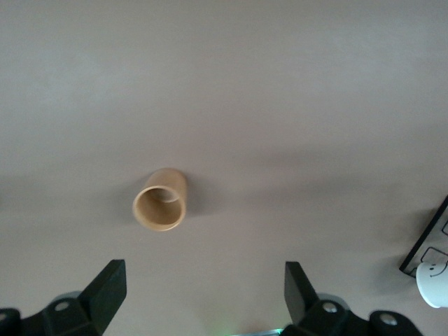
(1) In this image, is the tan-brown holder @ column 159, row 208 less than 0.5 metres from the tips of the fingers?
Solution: Yes
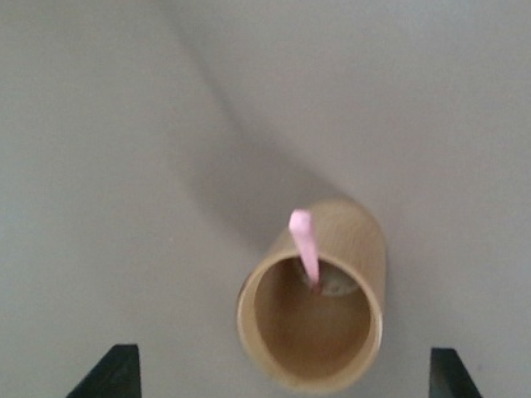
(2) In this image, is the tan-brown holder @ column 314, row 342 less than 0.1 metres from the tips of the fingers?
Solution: No
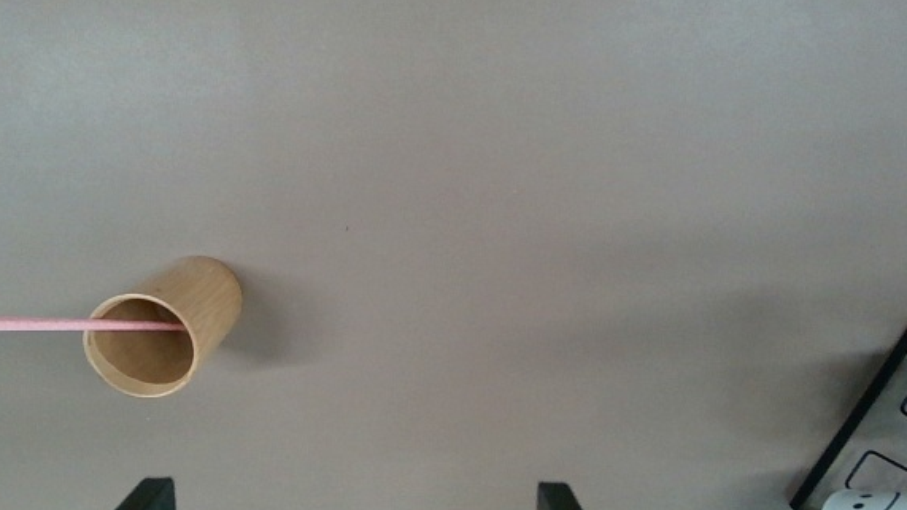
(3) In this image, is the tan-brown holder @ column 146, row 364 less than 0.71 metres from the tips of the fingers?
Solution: Yes
